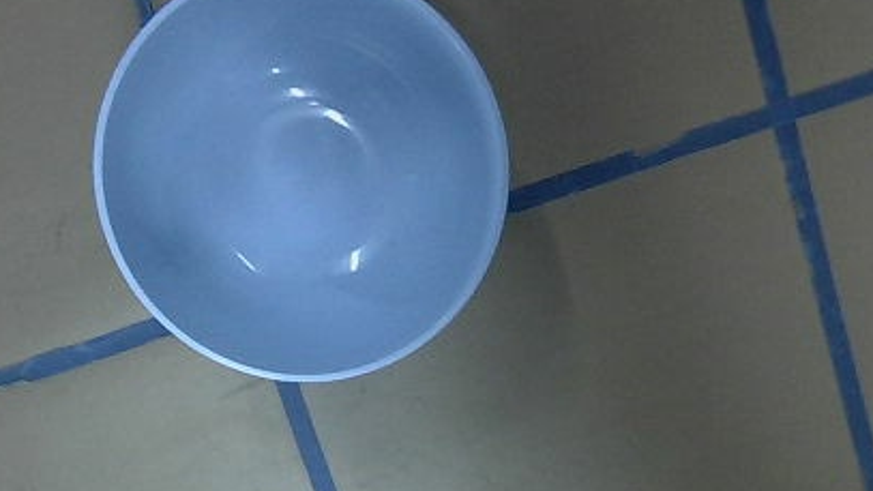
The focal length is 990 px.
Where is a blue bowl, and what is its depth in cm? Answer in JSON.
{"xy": [299, 155], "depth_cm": 41.9}
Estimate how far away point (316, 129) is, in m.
0.417
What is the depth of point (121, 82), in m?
0.355
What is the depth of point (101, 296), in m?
0.439
